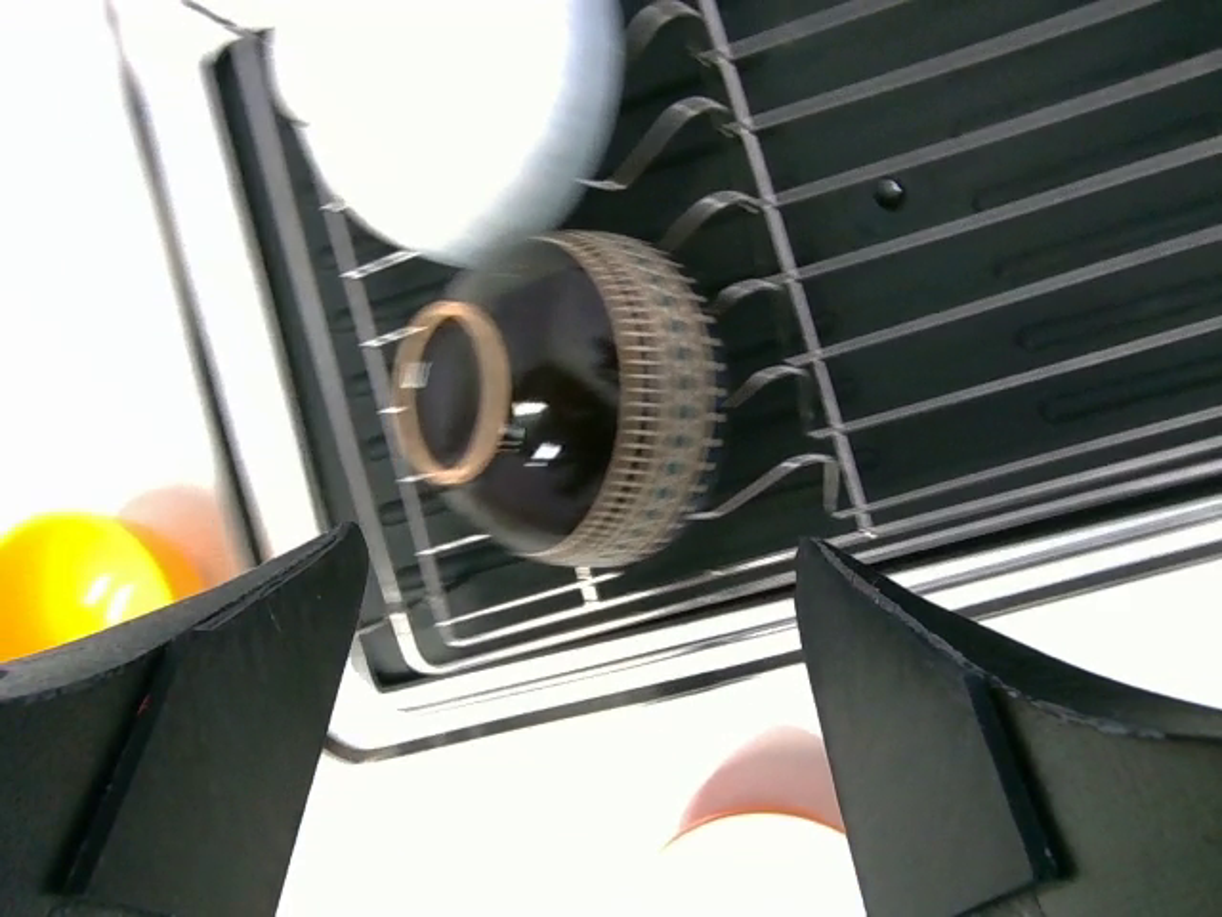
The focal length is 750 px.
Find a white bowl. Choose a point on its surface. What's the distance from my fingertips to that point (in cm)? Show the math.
Where the fingertips would meet: at (578, 552), depth ~ 14.9 cm
White bowl: at (455, 119), depth ~ 21.3 cm
Ahead = object depth - fingertip depth = 21.3 - 14.9 = 6.4 cm
Right of the fingertips ~ -3.8 cm
Down from the fingertips ~ -11.6 cm
Distance = sqrt(ahead**2 + right**2 + down**2) = sqrt(6.4**2 + (-3.8)**2 + (-11.6)**2) = 13.8 cm
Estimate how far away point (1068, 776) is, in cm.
6.0
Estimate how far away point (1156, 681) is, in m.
0.32
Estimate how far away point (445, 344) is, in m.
0.21
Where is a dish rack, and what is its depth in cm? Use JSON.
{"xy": [940, 211], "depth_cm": 30.4}
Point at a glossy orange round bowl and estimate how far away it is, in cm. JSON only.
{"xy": [83, 574], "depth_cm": 36.3}
